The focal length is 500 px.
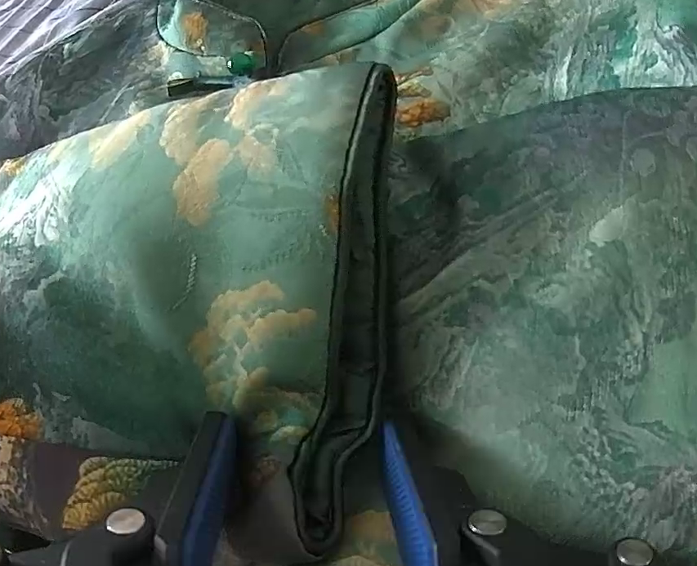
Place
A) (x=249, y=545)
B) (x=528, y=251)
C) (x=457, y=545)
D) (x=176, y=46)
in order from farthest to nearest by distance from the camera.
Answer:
1. (x=176, y=46)
2. (x=528, y=251)
3. (x=249, y=545)
4. (x=457, y=545)

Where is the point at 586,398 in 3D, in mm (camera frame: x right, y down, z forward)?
(49, 23, 93)

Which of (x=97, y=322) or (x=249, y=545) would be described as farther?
(x=97, y=322)

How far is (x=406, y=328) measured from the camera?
0.12 m

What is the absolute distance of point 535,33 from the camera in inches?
6.22

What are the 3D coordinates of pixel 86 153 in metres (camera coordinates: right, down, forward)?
(-0.088, -0.045, 0.150)

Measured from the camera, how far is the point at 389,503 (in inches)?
3.80

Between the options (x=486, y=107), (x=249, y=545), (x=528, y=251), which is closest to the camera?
(x=249, y=545)

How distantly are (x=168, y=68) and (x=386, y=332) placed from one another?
0.16m

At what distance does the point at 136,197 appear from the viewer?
0.13 m

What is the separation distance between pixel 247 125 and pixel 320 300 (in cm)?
5.4

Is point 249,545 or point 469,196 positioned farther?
point 469,196

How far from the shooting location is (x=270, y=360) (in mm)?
107

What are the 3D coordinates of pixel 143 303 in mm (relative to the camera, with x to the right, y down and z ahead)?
(-52, 5, 120)

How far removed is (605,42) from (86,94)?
0.741 ft

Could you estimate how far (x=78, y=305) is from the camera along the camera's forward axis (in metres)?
0.12

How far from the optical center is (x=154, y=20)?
220 millimetres

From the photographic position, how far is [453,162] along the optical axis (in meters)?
0.14

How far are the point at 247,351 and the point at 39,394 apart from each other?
7.0cm

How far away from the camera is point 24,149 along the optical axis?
0.657ft

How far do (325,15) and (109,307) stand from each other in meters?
0.16

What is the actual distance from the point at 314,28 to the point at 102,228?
13.0 cm

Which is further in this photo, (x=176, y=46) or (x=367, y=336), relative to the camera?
(x=176, y=46)
